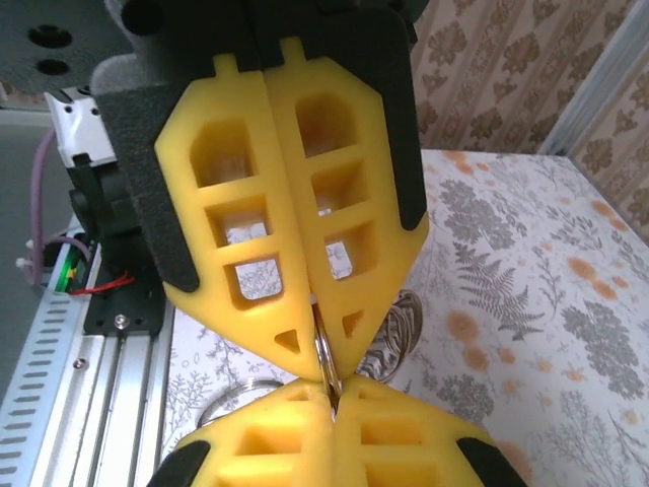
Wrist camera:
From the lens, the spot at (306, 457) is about 6.0 cm away.
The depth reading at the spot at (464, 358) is 43.4 cm.
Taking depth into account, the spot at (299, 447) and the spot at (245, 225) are 4.5 cm apart.
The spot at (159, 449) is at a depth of 32.7 cm.
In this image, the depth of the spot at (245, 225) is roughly 8.4 cm.
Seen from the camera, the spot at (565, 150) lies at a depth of 82.6 cm.
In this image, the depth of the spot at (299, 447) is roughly 7.3 cm.
